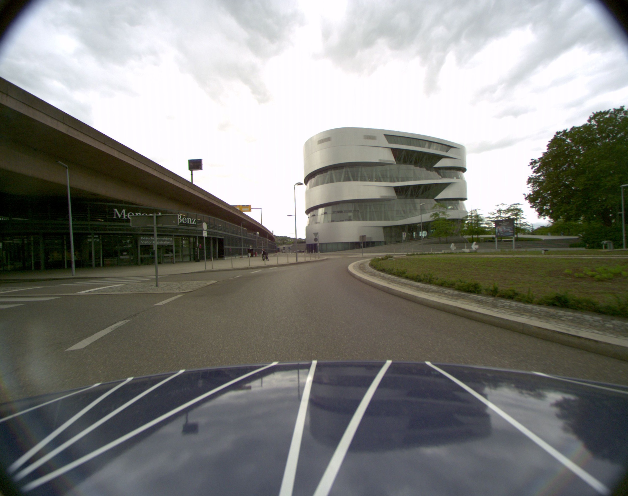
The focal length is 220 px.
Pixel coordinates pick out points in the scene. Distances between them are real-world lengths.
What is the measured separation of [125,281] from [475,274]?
62.5ft

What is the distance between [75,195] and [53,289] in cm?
1763

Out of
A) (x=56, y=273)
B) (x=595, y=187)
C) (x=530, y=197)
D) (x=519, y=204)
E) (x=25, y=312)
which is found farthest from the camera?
(x=519, y=204)

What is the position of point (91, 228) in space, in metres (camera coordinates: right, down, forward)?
(-24.02, -2.36, 23.68)

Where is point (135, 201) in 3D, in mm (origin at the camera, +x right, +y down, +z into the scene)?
(-21933, -5954, 26941)

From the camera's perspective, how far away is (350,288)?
846 cm

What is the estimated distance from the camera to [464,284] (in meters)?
7.23

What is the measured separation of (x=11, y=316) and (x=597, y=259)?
72.0ft

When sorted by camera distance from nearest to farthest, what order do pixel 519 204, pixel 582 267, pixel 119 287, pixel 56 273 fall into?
pixel 582 267
pixel 119 287
pixel 56 273
pixel 519 204

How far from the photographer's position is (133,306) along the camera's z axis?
7.14 m

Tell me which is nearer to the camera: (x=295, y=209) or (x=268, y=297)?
(x=268, y=297)

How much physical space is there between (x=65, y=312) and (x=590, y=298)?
44.8 feet

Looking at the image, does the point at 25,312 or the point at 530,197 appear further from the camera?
the point at 530,197

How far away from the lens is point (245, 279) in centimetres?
1283

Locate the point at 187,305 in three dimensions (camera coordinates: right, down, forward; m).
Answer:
(-4.09, 1.75, 7.07)

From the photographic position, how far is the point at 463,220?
7155 centimetres

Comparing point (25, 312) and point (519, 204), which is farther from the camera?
point (519, 204)

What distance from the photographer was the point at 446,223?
71.4 m

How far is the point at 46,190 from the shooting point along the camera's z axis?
2026 cm

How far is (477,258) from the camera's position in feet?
46.3

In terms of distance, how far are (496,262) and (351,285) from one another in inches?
321

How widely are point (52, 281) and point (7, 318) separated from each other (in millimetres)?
13712

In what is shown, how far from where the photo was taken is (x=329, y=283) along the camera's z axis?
9.66m
